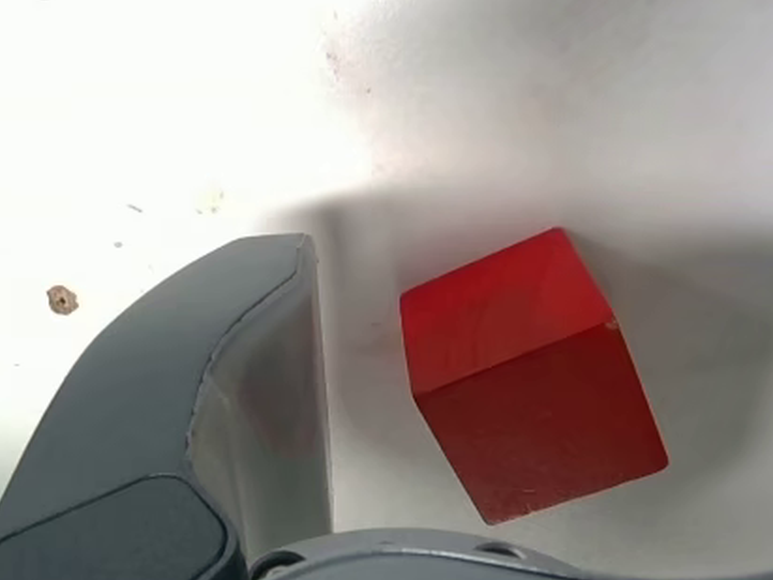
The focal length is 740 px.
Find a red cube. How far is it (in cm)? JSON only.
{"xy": [528, 374], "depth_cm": 13.6}
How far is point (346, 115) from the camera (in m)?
0.152
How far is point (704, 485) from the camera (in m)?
0.198
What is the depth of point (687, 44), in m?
0.141
